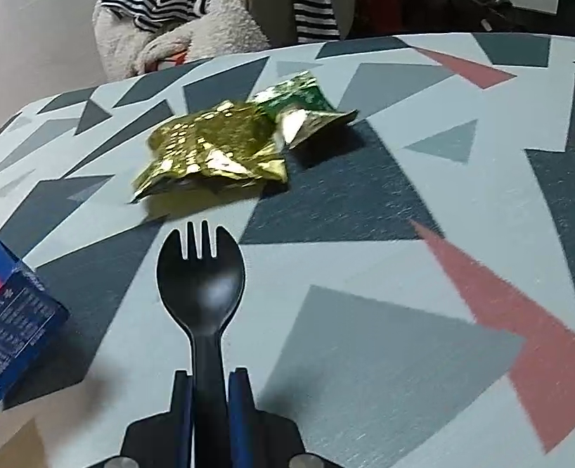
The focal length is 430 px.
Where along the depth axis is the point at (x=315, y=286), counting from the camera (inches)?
8.7 inches
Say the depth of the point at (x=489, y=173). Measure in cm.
25.5 centimeters
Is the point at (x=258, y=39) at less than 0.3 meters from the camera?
no
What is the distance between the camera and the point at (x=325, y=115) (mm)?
308 millimeters
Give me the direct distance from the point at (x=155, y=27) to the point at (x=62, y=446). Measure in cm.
91.3 centimeters
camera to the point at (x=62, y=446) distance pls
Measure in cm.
17.5 centimeters
